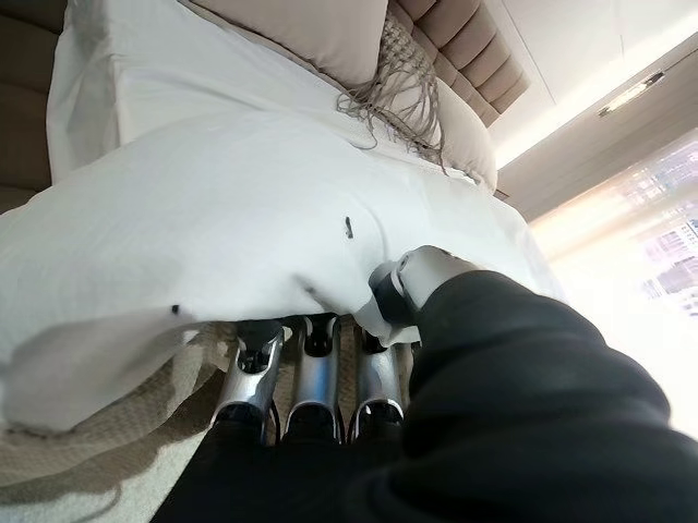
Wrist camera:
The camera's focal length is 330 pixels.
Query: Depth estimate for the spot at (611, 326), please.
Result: ~2587 millimeters.
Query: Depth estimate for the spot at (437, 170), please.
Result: ~1272 millimeters.
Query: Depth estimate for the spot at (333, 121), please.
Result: ~813 millimeters.
